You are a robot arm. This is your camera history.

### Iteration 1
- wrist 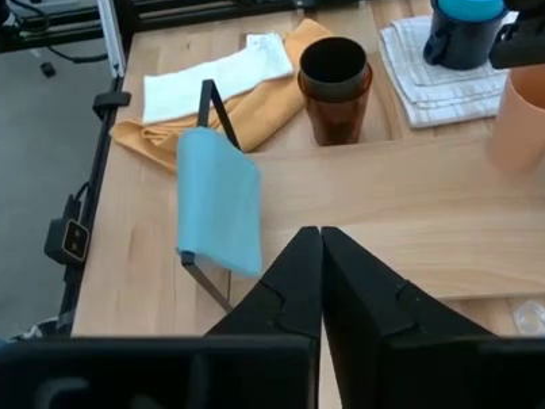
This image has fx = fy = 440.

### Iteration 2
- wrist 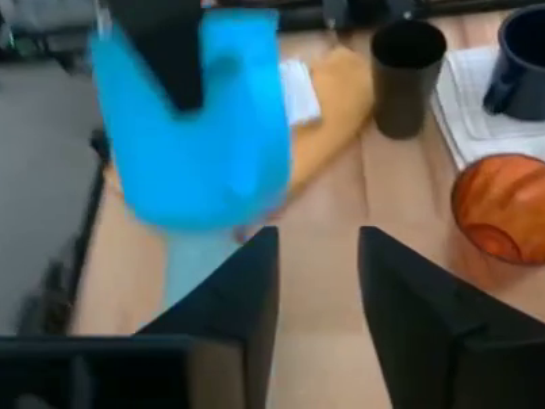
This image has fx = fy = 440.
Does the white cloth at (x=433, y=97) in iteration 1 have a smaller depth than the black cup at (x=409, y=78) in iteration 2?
No
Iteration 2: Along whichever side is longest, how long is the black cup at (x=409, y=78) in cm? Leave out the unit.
13.4
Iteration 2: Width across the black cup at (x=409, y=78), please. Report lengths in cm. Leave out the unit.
6.1
